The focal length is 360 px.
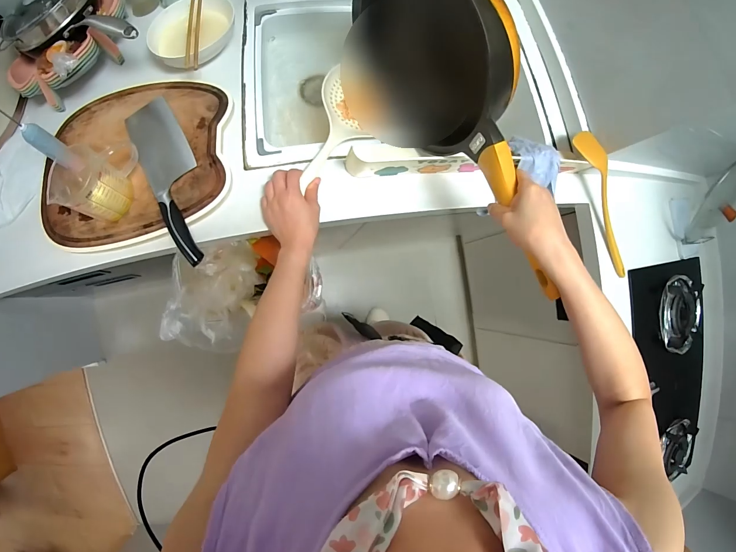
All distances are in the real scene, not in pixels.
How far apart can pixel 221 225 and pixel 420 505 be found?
0.462 meters

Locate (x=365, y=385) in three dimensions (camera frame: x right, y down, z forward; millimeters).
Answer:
(-3, 97, 311)

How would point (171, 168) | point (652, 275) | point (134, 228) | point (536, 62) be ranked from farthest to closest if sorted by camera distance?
point (652, 275), point (536, 62), point (171, 168), point (134, 228)

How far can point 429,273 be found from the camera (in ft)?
4.650

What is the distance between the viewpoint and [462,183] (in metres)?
0.577

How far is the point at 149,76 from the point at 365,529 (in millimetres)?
707

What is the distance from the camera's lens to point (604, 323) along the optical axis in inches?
12.69

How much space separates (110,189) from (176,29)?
0.301 meters

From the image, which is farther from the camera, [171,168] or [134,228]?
[171,168]

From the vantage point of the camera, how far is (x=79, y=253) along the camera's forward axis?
0.464 meters

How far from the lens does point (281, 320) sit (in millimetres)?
433

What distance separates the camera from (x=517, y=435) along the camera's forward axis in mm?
242

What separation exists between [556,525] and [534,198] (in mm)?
318

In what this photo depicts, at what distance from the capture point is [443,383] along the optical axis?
0.315 meters

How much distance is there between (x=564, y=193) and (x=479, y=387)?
555 mm

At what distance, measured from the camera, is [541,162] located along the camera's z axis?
21.08 inches

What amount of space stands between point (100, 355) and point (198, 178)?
44.34 inches

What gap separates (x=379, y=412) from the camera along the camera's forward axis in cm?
28.5

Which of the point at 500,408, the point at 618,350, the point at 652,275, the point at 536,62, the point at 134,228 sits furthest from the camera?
the point at 652,275

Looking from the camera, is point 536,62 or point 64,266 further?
point 536,62

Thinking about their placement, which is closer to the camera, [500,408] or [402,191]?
[500,408]

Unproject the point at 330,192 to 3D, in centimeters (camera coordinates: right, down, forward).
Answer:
(-5.9, -13.1, 55.2)

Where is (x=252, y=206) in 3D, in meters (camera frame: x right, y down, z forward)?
(-0.177, -0.107, 0.525)
